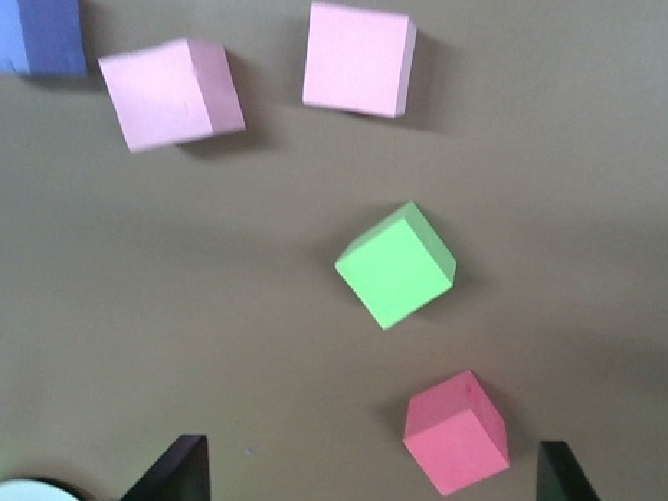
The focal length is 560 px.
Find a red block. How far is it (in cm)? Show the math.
Pixel: (455, 434)
Edge pixels: (432, 388), (478, 481)
Apparent span = sqrt((478 - 432)**2 + (481 - 388)**2) = 104 px
Physical span ~ 8.0 cm
Distance from the camera = focal length * physical span / apparent span = 560 * 8.0 / 104 = 43.1 cm
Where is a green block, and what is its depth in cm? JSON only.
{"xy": [393, 265], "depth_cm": 38.0}
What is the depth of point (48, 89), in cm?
42.8
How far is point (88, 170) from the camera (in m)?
0.444
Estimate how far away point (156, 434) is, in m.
0.515
